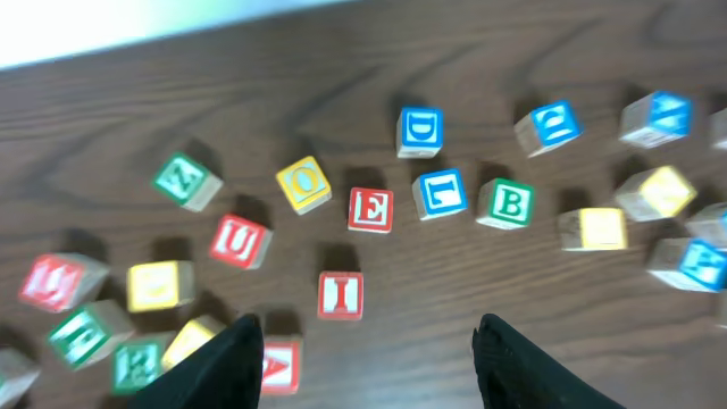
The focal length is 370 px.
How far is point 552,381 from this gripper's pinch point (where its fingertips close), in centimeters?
4.7

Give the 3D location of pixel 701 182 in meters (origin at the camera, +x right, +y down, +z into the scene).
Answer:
(0.282, -0.019, 0.307)

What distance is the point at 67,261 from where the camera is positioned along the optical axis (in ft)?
0.804

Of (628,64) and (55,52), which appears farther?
(628,64)

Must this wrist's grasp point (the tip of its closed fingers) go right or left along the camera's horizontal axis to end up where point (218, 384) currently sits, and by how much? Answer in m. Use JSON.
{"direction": "left", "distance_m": 0.027}

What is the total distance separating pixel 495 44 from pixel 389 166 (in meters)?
0.143

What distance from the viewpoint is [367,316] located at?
27.7 cm

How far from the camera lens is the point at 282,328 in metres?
0.273

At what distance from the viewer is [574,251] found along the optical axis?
11.41 inches

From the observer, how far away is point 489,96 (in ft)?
1.009

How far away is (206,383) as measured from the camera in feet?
0.209

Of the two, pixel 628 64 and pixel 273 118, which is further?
pixel 628 64

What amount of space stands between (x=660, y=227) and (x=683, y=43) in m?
0.172

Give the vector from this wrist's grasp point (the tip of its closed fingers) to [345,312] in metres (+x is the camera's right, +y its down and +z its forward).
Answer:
(-0.013, 0.038, 0.149)

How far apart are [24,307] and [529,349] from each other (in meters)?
0.344

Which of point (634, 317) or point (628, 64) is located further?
point (628, 64)

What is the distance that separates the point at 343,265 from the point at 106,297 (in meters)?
0.176

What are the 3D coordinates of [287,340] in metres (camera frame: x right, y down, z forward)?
(-0.053, 0.092, 0.251)

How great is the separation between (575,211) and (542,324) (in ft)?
0.292

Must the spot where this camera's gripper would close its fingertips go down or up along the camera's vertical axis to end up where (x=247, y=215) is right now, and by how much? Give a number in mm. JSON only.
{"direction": "up", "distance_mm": 26}

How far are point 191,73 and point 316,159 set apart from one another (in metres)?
0.125

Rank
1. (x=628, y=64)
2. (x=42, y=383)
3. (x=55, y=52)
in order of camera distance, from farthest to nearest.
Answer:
(x=628, y=64)
(x=55, y=52)
(x=42, y=383)

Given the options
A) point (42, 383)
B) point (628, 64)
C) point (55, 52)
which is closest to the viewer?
point (42, 383)

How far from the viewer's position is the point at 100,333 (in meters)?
0.237

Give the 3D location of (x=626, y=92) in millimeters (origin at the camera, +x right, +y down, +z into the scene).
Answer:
(225, -97, 316)

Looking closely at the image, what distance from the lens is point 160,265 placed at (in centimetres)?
24.4

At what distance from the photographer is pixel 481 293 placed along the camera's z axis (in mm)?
281
